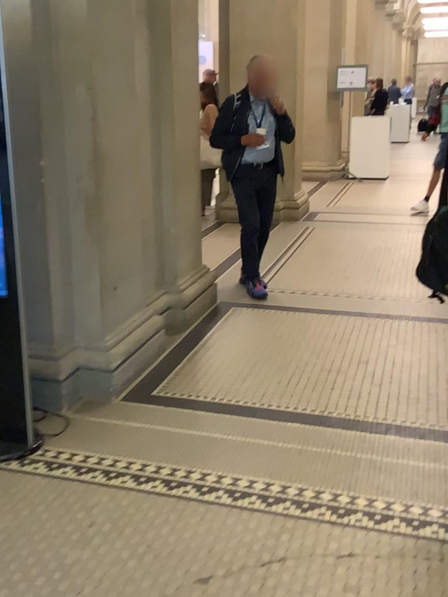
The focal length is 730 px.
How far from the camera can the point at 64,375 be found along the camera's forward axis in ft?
11.1

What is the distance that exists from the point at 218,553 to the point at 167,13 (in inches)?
122

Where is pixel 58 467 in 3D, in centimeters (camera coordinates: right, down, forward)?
(-66, 67, 289)

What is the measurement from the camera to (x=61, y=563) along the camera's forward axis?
2.32 m

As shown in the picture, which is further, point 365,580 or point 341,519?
point 341,519

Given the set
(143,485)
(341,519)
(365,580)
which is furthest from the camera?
(143,485)

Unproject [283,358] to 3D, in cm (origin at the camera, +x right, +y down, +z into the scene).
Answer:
(33, 33, 408)

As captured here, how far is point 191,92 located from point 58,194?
156cm

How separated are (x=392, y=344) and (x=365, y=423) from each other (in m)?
1.05

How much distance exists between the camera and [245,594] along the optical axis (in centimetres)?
219

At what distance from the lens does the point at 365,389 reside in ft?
11.9

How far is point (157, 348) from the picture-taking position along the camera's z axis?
13.4 feet

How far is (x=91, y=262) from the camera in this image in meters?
3.43

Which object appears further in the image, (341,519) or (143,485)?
(143,485)

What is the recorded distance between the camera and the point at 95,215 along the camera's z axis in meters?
3.40

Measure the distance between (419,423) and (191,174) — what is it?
7.51 feet

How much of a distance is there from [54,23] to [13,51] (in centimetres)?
21

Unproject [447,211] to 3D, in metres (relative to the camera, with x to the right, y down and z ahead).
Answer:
(0.83, -0.32, 2.71)

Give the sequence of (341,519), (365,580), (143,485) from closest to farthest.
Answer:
(365,580) < (341,519) < (143,485)

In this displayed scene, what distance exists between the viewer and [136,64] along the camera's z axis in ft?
13.5

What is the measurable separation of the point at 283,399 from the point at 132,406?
2.38 ft

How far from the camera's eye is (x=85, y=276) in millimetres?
3422
